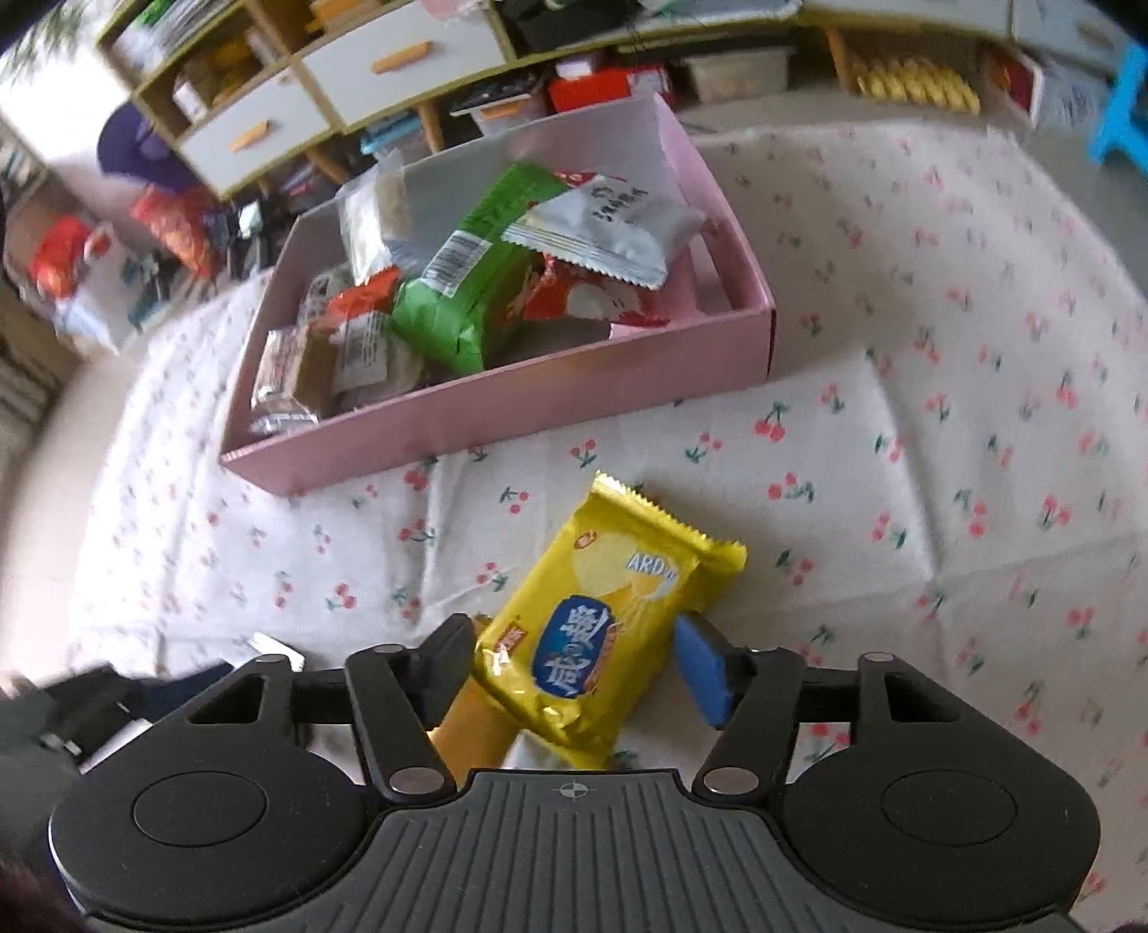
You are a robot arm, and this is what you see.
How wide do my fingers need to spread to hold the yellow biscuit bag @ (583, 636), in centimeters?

around 4.5 centimeters

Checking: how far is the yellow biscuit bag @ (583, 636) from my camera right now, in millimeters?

around 141 millimeters

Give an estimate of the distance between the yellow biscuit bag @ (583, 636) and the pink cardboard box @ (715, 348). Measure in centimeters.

around 11.1 centimeters

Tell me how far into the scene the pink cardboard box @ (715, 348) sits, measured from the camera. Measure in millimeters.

around 183 millimeters

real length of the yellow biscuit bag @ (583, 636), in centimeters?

around 7.1 centimeters

